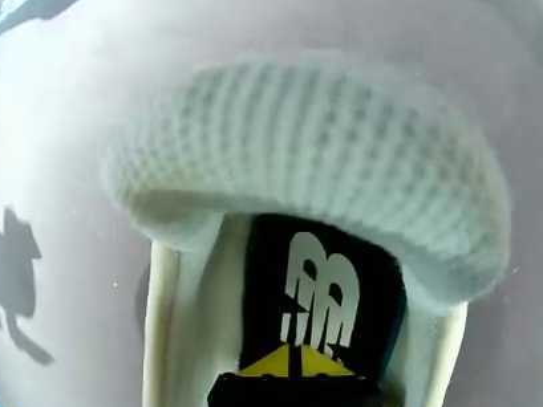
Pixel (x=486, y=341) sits 115 mm from the camera.
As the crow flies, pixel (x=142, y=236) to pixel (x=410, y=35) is 199 mm.
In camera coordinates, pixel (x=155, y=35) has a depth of 158 mm.
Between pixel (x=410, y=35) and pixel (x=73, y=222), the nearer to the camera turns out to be pixel (x=410, y=35).
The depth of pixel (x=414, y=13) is 135 mm.
